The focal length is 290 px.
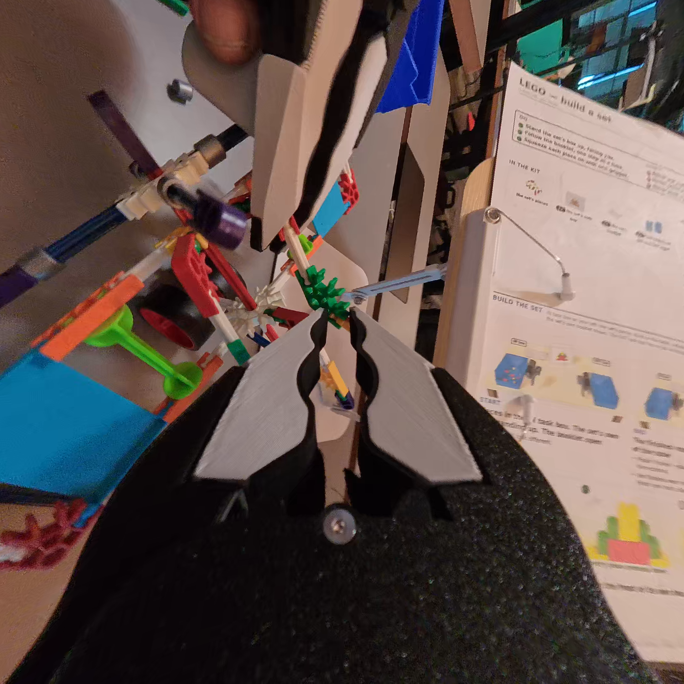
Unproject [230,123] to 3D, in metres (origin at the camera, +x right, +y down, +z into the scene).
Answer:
(-0.088, -0.172, 0.226)

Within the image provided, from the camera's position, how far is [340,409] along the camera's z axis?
0.326 meters

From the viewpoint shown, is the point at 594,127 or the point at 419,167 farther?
the point at 419,167

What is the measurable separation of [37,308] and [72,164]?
80 millimetres

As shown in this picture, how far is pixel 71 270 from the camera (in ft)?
0.517

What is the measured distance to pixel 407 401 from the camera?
0.083 metres

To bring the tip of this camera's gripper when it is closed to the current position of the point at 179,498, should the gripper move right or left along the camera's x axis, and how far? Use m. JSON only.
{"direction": "left", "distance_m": 0.034}

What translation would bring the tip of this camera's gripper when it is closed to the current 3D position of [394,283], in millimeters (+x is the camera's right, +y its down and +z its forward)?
(54, -46, 144)

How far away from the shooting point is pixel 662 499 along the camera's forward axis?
0.218m

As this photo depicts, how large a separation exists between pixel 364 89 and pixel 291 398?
14.0 cm

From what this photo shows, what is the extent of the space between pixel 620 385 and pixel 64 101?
1.330ft

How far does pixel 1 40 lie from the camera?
0.133 meters

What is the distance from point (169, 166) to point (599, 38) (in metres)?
6.048

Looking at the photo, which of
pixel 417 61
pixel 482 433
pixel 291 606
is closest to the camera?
pixel 291 606

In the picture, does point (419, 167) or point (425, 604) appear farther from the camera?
point (419, 167)

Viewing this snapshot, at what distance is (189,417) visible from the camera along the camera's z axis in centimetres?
7.7

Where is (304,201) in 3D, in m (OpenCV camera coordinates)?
(-0.018, -0.067, 0.137)

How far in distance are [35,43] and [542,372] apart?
35.4 centimetres

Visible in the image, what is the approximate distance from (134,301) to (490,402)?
0.815 ft

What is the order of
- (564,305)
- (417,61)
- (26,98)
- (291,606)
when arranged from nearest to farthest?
(291,606) < (26,98) < (564,305) < (417,61)

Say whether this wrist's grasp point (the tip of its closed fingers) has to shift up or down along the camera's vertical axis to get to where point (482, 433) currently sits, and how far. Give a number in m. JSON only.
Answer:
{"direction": "down", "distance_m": 0.038}

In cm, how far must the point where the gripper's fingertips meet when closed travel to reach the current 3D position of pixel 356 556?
11.6

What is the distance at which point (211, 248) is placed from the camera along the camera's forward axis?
0.424 ft

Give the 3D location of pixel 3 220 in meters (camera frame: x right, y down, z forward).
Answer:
(-0.162, -0.058, 0.137)

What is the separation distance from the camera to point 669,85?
4.462 m

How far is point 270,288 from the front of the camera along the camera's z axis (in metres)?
0.164

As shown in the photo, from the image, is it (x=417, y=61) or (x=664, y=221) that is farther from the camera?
(x=417, y=61)
